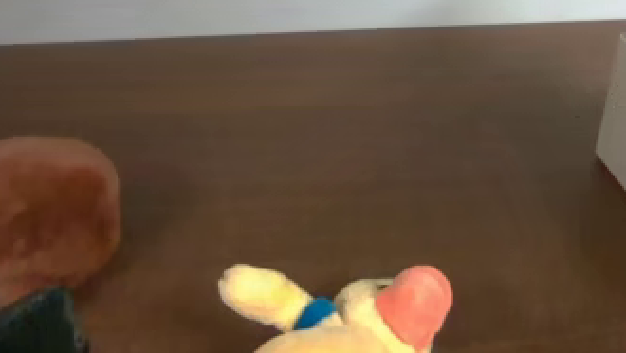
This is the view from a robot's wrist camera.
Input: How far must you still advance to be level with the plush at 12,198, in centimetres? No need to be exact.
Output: 17 centimetres
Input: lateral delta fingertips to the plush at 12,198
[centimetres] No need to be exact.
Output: 17 centimetres to the left
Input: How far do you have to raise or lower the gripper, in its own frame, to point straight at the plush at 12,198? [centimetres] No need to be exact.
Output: 10 centimetres down
